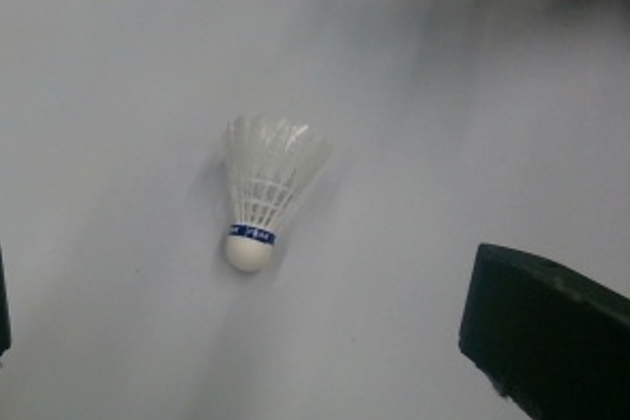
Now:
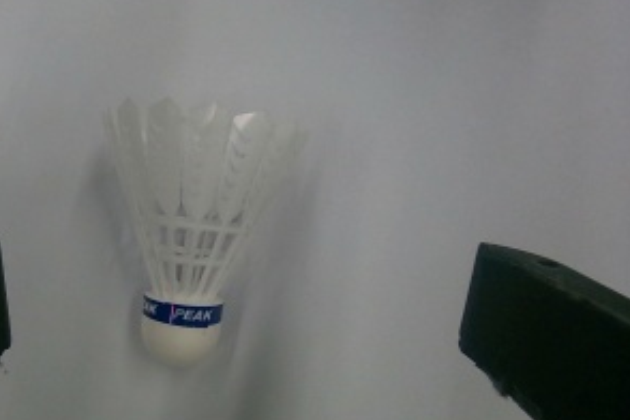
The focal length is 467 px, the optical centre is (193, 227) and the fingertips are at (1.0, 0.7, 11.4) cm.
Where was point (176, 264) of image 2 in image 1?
[253, 204]
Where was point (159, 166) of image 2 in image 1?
[251, 148]
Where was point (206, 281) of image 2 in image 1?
[268, 217]
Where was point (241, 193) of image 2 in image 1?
[292, 168]
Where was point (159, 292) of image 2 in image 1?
[240, 221]
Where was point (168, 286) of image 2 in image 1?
[246, 217]
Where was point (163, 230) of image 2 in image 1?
[248, 184]
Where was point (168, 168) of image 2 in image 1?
[256, 149]
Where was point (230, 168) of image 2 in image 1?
[288, 152]
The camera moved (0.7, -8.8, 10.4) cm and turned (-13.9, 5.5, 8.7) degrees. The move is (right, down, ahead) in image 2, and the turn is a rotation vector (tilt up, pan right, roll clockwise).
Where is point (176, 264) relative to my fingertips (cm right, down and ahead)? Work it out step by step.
In image 1: (253, 204)
Lens distortion: small
With the camera's turn undone = (253, 204) rotated by (13.9, -5.5, -8.7) degrees = (196, 82)
Shift in y = 82 - 264 = -182 px
Pixels from centre = 82 - 227 = -145 px
Depth = (focal length * move down - pixels from centre * move ahead) / shift = (467 * (-8.8) - (-145) * 10.4) / (-182) = (-4109.6 - (-1508)) / (-182) = -2601.6 / (-182) = 14.3 cm
Right of the camera = (x - centre x) * depth / focal length = (176 - 193) * 14.3 / 467 = -0.5 cm
Down from the camera = (y - centre y) * depth / focal length = (264 - 227) * 14.3 / 467 = 1.1 cm
From the fingertips = (right, down, depth) - fingertips = (-0.5, 1.1, 14.3) - (1.0, 0.7, 11.4) = (-1.5, 0.4, 2.9) cm
Between the fingers? no
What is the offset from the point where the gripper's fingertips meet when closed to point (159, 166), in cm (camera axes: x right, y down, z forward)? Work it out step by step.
In image 1: (251, 148)
Lens distortion: small
With the camera's turn undone = (251, 148) rotated by (13.9, -5.5, -8.7) degrees = (186, 20)
Shift in y = 20 - 166 = -146 px
Pixels from centre = 20 - 227 = -207 px
Depth = (focal length * move down - pixels from centre * move ahead) / shift = (467 * (-8.8) - (-207) * 10.4) / (-146) = (-4109.6 - (-2152.8)) / (-146) = -1956.8 / (-146) = 13.4 cm
Right of the camera = (x - centre x) * depth / focal length = (159 - 193) * 13.4 / 467 = -1.0 cm
Down from the camera = (y - centre y) * depth / focal length = (166 - 227) * 13.4 / 467 = -1.8 cm
From the fingertips = (right, down, depth) - fingertips = (-1.0, -1.8, 13.4) - (1.0, 0.7, 11.4) = (-2.0, -2.5, 2.0) cm
Between the fingers? no
